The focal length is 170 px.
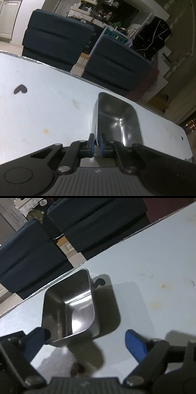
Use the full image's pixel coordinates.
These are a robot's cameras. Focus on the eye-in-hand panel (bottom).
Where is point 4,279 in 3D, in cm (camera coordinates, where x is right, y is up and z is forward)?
(-47.1, 8.1, 76.6)

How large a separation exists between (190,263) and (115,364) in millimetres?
196

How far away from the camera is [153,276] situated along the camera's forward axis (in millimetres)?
273

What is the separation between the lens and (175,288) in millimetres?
237

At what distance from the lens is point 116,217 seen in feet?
2.12

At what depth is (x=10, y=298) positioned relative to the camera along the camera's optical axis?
2152 millimetres

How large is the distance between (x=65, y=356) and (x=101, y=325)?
0.08 m

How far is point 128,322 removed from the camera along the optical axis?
0.814 feet

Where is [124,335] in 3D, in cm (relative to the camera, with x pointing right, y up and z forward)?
(3.8, -5.6, 23.8)

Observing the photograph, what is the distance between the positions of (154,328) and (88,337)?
96 millimetres

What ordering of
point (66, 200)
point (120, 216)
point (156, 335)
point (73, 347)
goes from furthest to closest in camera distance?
1. point (120, 216)
2. point (66, 200)
3. point (73, 347)
4. point (156, 335)

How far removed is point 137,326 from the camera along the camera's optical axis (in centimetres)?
23.6

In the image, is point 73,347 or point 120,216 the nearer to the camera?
point 73,347

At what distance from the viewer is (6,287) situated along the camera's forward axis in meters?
0.80

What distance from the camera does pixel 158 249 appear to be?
0.30 metres

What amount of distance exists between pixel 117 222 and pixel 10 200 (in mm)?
1807

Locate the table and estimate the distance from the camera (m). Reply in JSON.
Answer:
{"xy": [176, 265], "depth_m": 0.261}

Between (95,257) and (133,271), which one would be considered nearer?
(133,271)
